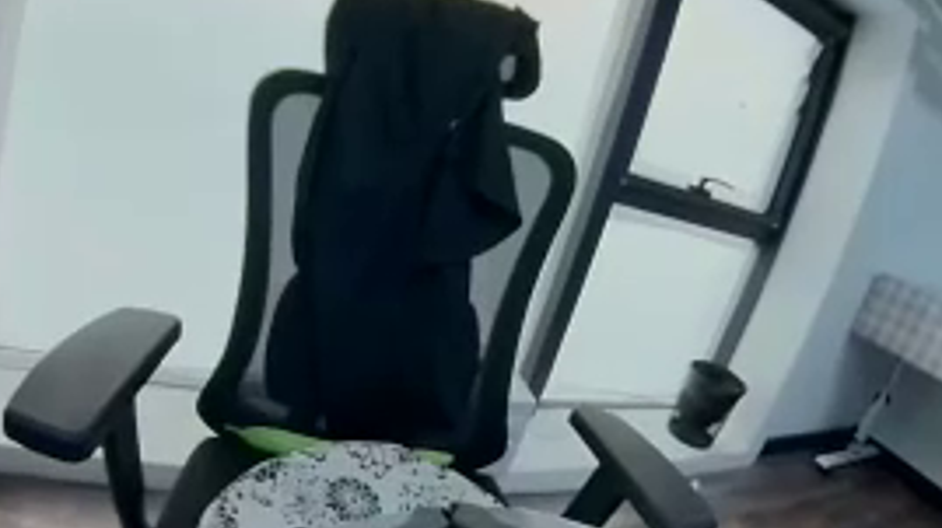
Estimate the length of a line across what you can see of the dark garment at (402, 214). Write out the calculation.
Actual size ≈ 30.8 cm
Endpoints: (299, 195), (505, 234)
Apparent size = sqrt((505 - 299)^2 + (234 - 195)^2) = 210 px
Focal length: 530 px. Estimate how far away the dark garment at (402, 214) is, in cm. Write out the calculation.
Depth = focal length * actual size / apparent size = 530 * 30.8 / 210 = 77.7 cm
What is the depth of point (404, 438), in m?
0.771
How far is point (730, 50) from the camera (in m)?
1.512
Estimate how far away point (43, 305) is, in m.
1.212
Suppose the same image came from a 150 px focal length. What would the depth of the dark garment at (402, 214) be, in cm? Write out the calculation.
Depth = focal length * actual size / apparent size = 150 * 30.8 / 210 = 22.0 cm
